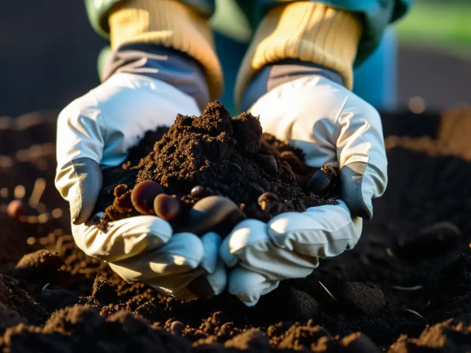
**How long is the clump of compost physically?**
15.8 centimeters.

